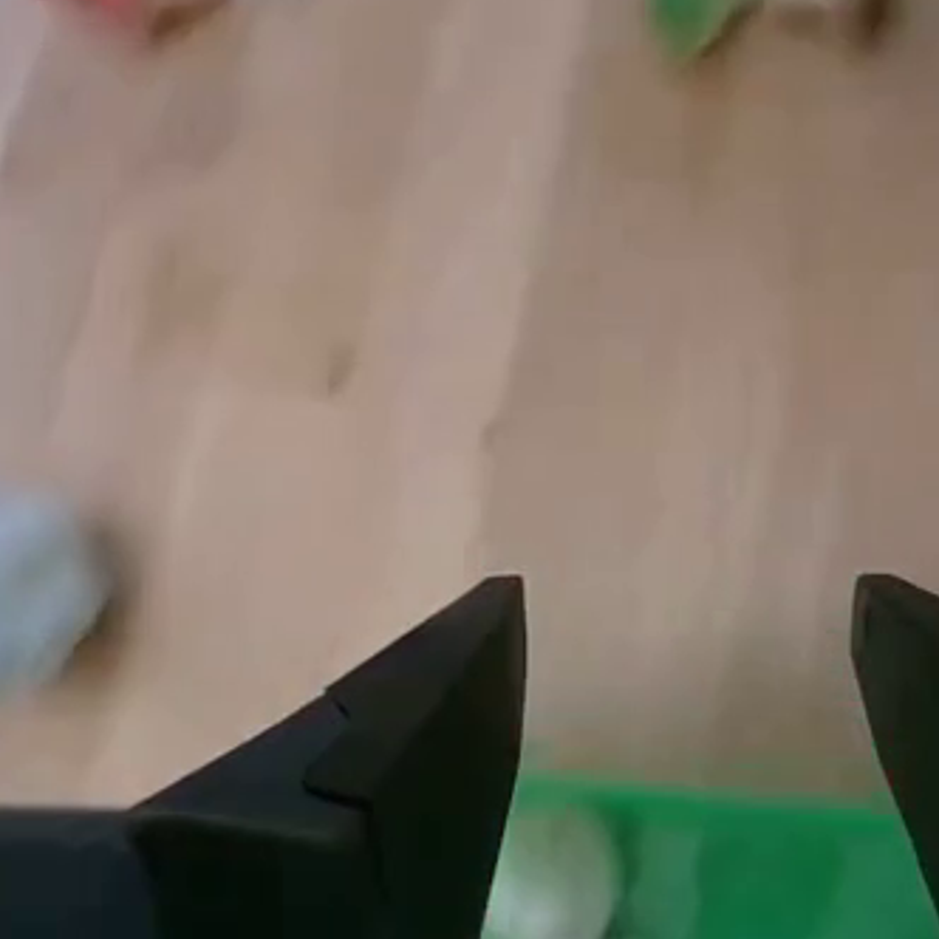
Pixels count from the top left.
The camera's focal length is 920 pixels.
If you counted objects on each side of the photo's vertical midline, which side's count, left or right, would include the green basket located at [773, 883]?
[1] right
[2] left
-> 1
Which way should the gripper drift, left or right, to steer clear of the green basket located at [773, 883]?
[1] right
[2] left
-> 2
